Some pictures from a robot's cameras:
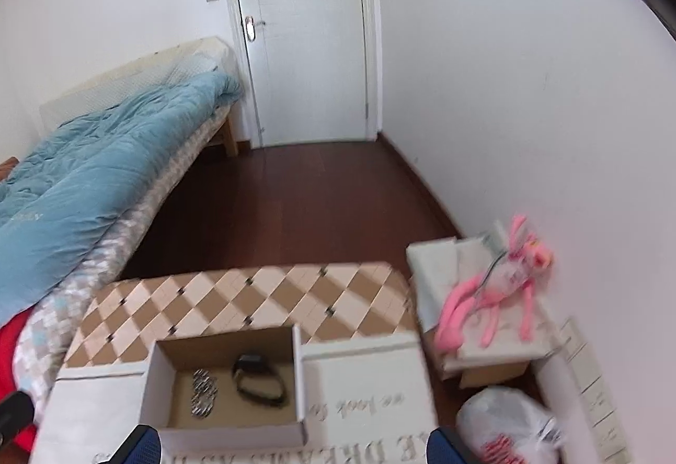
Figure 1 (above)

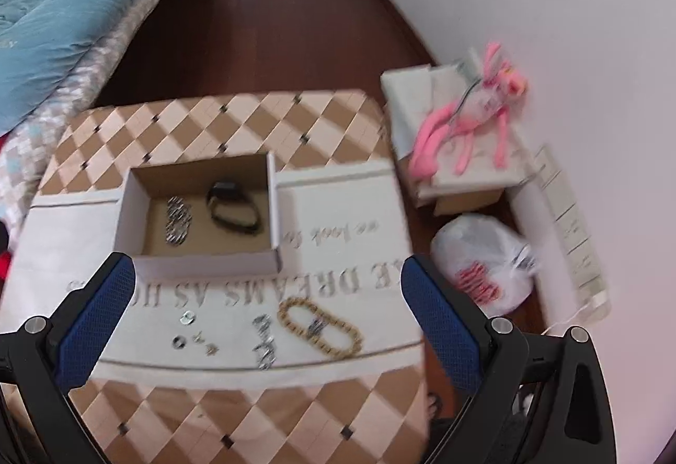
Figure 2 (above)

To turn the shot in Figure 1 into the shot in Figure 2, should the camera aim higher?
no
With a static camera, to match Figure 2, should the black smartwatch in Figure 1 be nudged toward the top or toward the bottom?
toward the top
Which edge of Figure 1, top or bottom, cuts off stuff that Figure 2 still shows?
bottom
